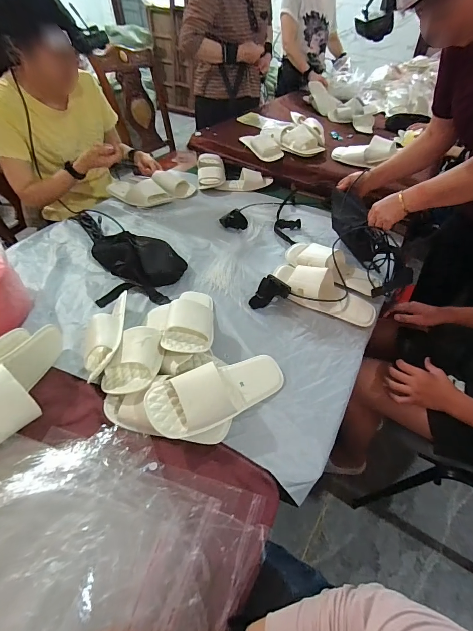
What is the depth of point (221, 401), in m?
0.530
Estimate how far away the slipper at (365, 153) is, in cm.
114.7
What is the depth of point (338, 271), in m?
0.843
